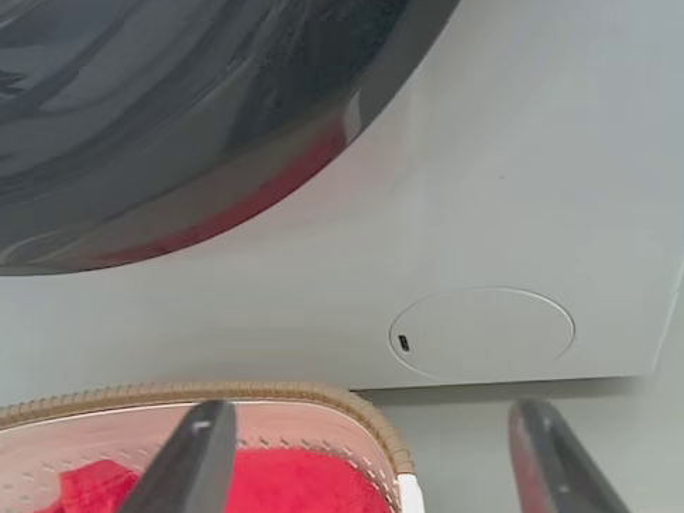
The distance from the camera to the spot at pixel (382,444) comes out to 31 cm.
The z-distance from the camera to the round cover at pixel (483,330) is 43 cm.
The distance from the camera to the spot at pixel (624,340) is 43 cm.
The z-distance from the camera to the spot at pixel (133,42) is 28 cm.
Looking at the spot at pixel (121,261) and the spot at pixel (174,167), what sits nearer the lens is the spot at pixel (174,167).
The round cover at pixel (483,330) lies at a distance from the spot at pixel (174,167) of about 21 cm.
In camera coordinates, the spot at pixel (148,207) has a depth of 32 cm.
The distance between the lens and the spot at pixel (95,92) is 29 cm.
